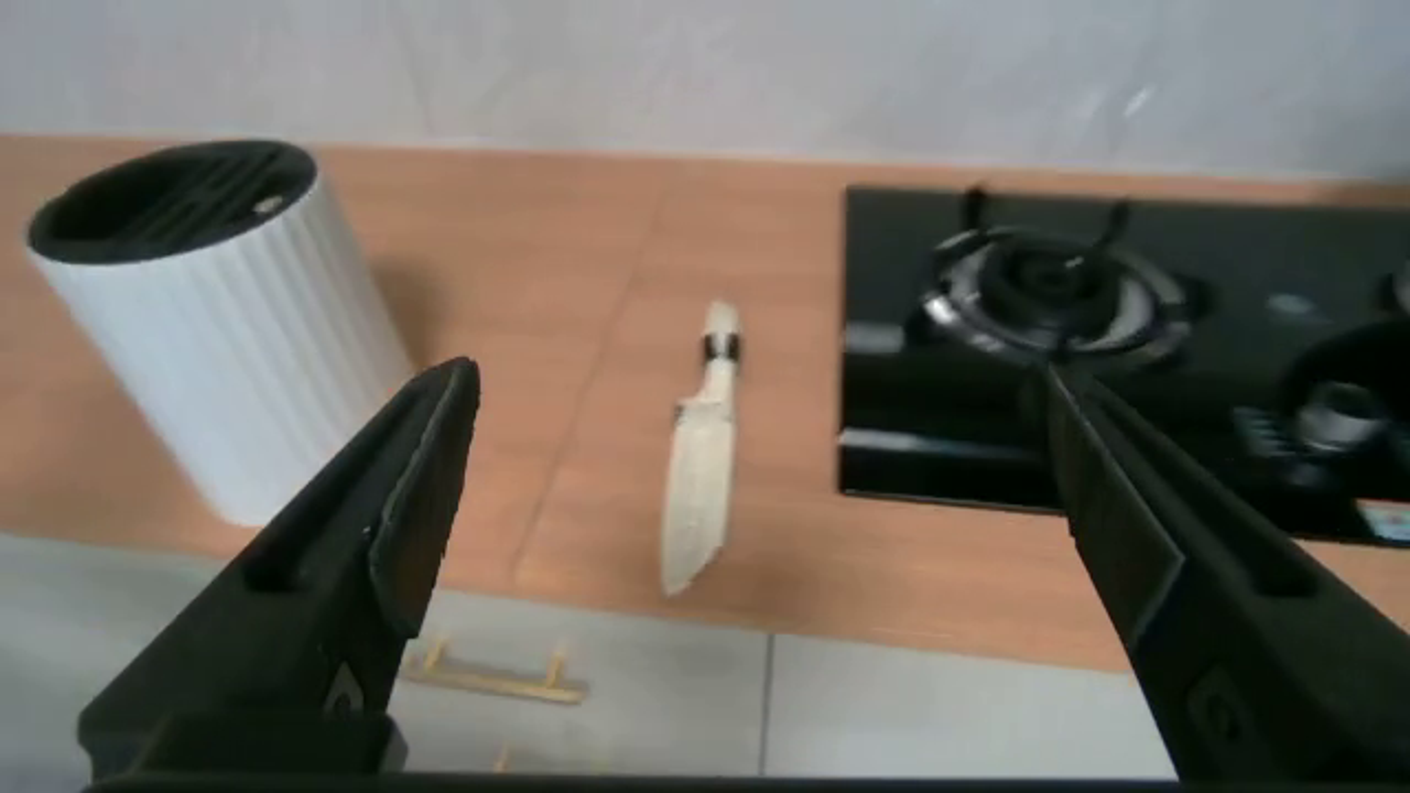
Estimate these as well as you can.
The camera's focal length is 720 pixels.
The knife at (701, 452) — how wide is it in reality? -> Best guess: 0.042 m.
Which is the closer of the two, the knife at (701, 452) or the holder at (221, 309)? -> Closer: the holder
What's the spatial distance between the holder at (221, 309) and the knife at (701, 452)? -> 0.280 m
